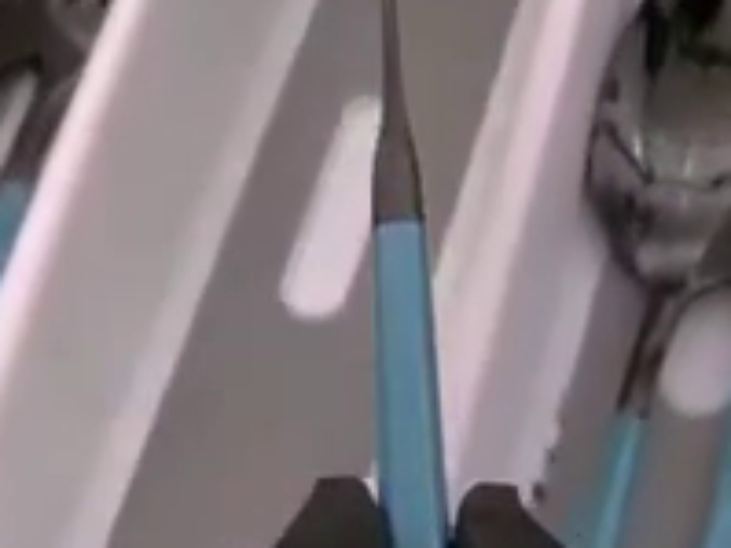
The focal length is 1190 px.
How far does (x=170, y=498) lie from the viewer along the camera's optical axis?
0.579 feet

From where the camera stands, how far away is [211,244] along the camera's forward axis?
19.5cm

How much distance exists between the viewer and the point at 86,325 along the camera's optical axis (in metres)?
0.17

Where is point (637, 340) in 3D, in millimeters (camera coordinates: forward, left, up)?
(181, -40, -10)

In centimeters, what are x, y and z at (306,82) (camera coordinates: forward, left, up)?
(20.8, 1.1, 3.3)

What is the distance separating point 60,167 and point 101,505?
52mm

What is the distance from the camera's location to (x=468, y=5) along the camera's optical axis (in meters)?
0.21

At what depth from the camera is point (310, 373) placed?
0.18 m

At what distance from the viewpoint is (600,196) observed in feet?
0.61

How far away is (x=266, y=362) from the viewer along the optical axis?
185 millimetres

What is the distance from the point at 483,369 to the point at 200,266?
5.8 centimetres

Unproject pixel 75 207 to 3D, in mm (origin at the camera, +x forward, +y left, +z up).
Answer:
(165, 41, 9)

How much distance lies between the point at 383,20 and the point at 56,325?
0.07 m

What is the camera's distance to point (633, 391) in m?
0.18

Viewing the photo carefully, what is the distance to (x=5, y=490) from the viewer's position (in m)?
0.16
